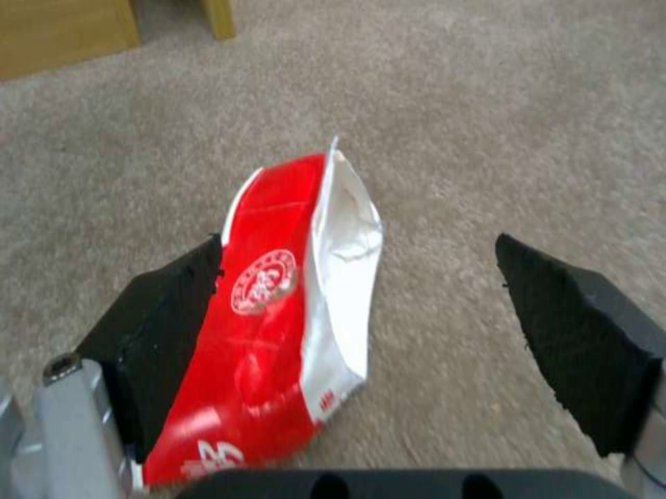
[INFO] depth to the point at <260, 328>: 0.158 metres
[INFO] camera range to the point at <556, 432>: 0.167 metres
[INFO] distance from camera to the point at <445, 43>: 0.419 metres
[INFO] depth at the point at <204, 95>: 0.369 metres
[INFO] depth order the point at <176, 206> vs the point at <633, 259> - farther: The point at <176, 206>
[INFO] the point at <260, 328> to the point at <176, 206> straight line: 0.156 metres
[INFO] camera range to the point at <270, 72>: 0.391 metres
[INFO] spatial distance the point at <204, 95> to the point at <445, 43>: 0.292 metres
